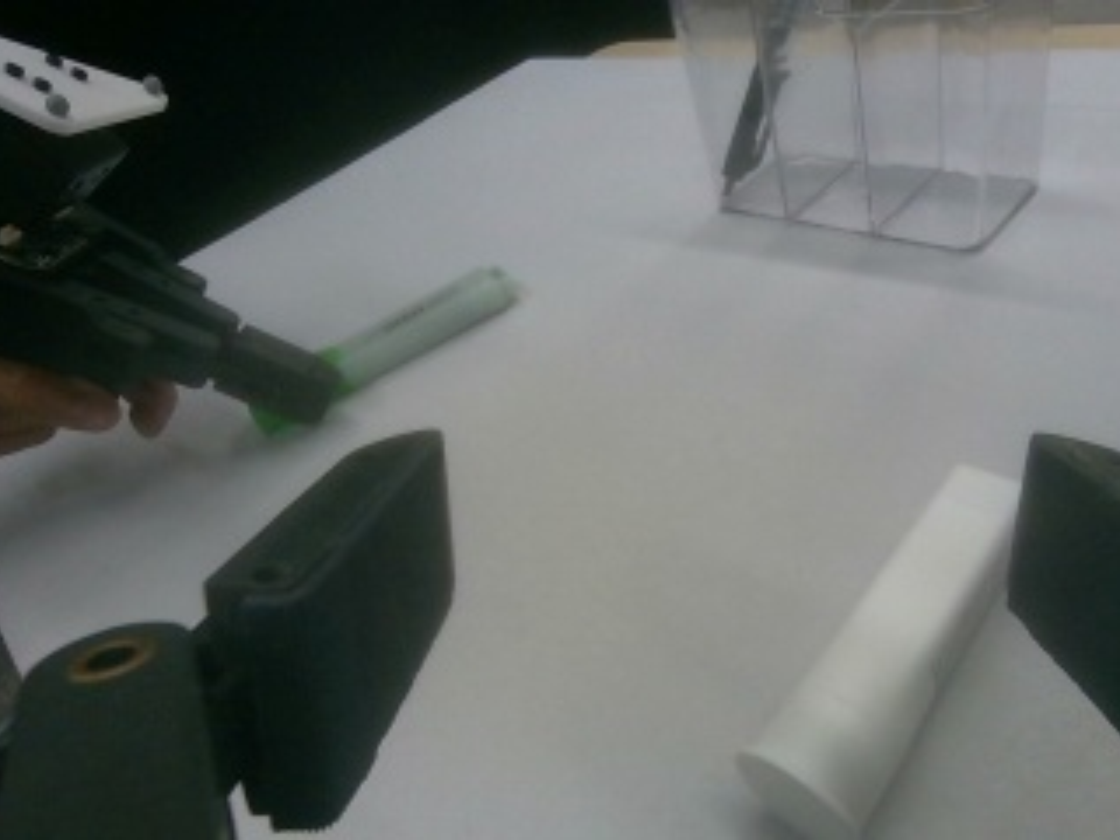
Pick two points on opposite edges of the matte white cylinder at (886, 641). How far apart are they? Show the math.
Physical size ≈ 2.2 cm
Opposite edges: (852, 615), (944, 684)
Apparent size = √((944 − 852)² + (684 − 615)²) = 115 px
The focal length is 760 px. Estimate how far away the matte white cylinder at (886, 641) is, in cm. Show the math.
Depth = focal length × physical size ÷ apparent size = 760 × 2.2 ÷ 115 = 14.5 cm
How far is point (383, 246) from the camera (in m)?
0.425
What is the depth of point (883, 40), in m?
0.249
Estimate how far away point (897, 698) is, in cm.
14.5
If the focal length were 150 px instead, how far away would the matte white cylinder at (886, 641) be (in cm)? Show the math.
Depth = focal length × physical size ÷ apparent size = 150 × 2.2 ÷ 115 = 2.9 cm
